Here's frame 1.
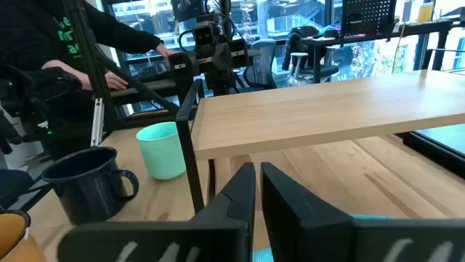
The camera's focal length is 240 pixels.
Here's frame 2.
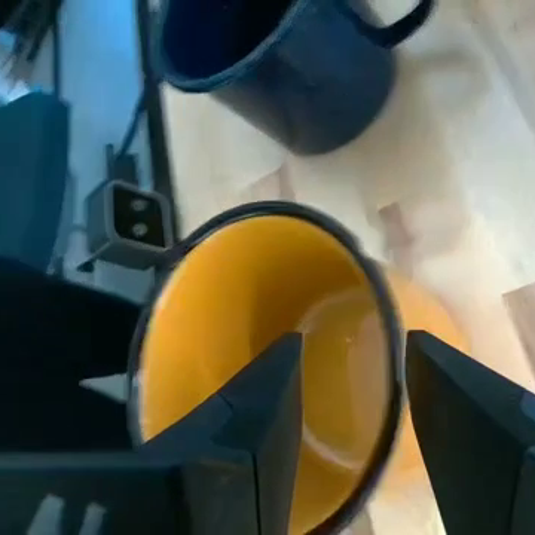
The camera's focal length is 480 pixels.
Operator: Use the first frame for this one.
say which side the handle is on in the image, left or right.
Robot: left
